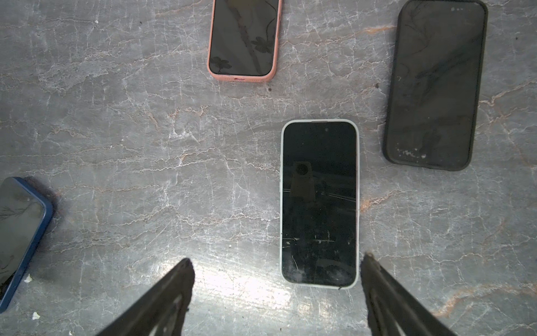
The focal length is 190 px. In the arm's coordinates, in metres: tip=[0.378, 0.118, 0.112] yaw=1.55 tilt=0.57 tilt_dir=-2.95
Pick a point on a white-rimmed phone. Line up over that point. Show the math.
White-rimmed phone: at (319, 203)
Where the gripper would land: (286, 225)
Error right in the image ~ 0.033 m
Error up in the image ~ 0.020 m
Image right, in the arm's axes = (cos(yaw), sin(yaw)) = (cos(1.55), sin(1.55)) = (0.021, 1.000)
Image up, in the arm's axes = (-sin(yaw), cos(yaw)) = (-1.000, 0.021)
Move = error right * image right + error up * image up = 0.033 * (0.021, 1.000) + 0.020 * (-1.000, 0.021) = (-0.019, 0.033) m
New position = tip + move = (0.378, 0.118) + (-0.019, 0.033) = (0.359, 0.151) m
Length of the move = sqrt((-0.019)**2 + 0.033**2) = 0.038 m
Lined up already (within 0.02 m)? 0.038 >= 0.02, so no
